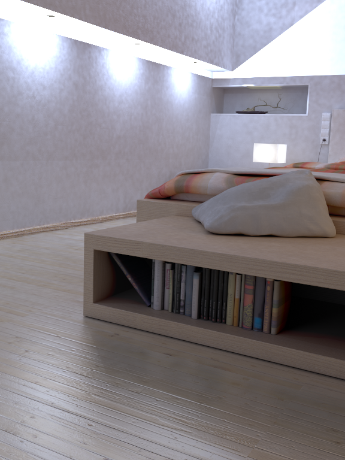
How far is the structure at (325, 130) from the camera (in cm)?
499.4
